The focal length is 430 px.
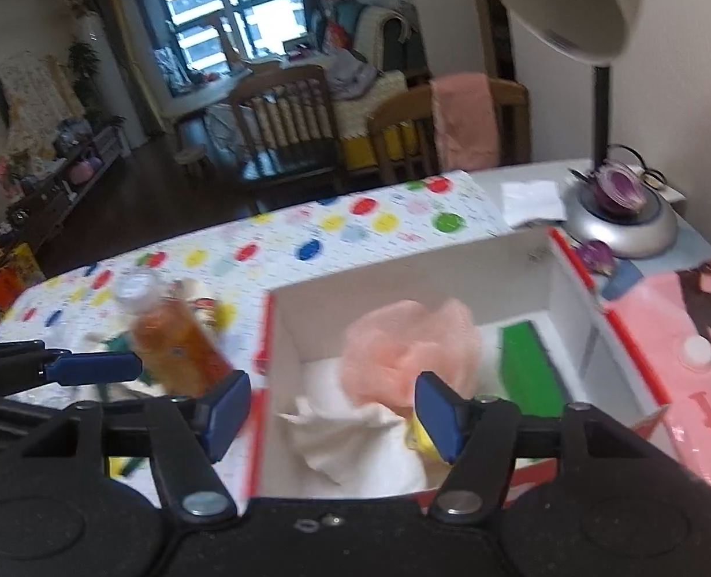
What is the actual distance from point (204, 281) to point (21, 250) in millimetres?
2553

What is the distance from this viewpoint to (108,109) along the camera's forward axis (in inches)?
153.90

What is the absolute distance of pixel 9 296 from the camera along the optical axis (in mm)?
2042

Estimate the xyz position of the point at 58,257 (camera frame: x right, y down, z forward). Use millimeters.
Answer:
(-2197, -225, 2647)

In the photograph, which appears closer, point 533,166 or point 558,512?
point 558,512

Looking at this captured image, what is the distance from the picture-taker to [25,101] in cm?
266.8

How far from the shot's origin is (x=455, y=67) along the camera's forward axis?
1912 millimetres

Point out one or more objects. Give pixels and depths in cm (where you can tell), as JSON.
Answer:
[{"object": "box", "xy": [280, 342]}, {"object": "pouf", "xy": [408, 348], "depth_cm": 34.3}]

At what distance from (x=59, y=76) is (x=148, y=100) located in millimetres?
1172

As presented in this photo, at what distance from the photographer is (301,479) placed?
12.71 inches

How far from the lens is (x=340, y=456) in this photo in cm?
31.1

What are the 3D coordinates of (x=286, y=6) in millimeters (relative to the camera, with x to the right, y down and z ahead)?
(-738, -3128, 4001)

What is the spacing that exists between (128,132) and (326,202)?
451.7cm

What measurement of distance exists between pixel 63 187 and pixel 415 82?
3009 mm

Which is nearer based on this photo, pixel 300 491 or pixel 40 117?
pixel 300 491

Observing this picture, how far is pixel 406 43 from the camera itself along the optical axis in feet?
6.03

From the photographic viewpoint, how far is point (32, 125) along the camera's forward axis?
275.4 cm

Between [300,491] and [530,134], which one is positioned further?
[530,134]
